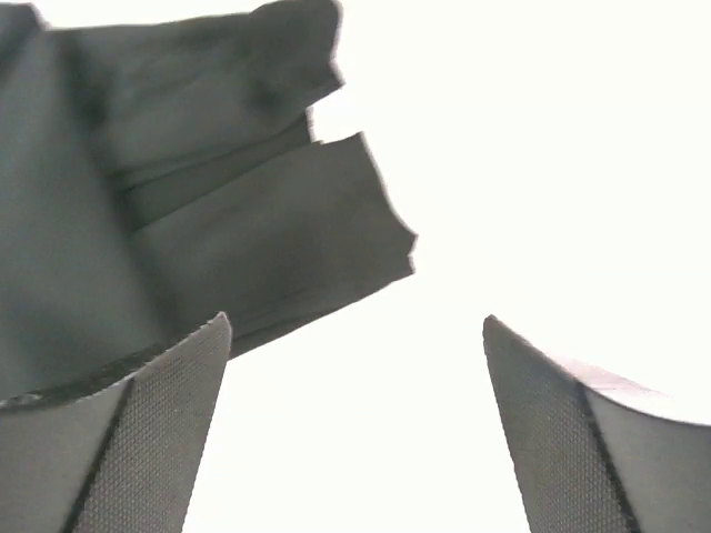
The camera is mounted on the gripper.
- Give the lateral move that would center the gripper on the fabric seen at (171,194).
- My estimate is 11.7 cm left.
